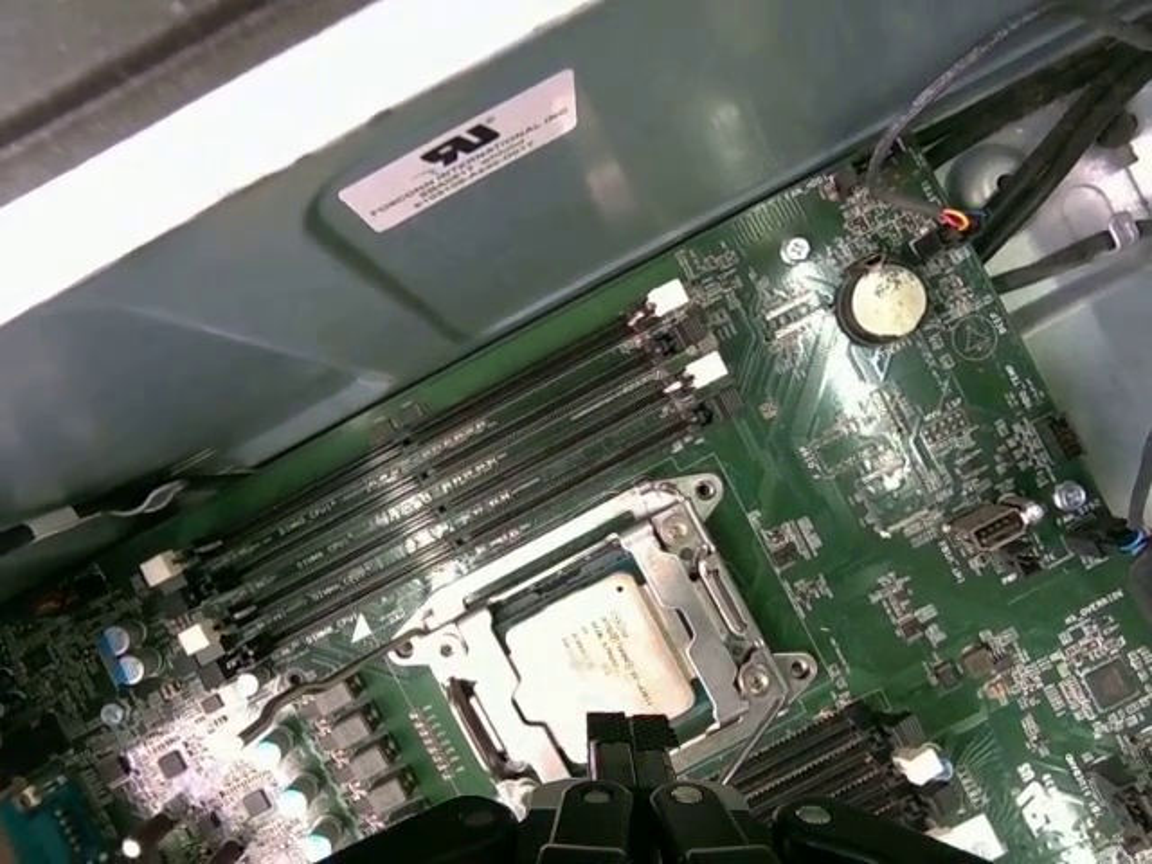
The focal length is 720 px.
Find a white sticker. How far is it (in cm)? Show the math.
Position in the image: (533, 117)
Edges: (356, 214), (575, 96)
Span in pixels = sqrt((575 - 356)^2 + (214 - 96)^2) = 249 px
True span: about 3.0 cm
Depth = focal length * true span / span in pixels = 720 * 3.0 / 249 = 8.7 cm
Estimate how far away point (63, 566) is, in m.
0.194
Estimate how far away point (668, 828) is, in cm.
9.9
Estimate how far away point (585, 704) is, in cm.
19.0
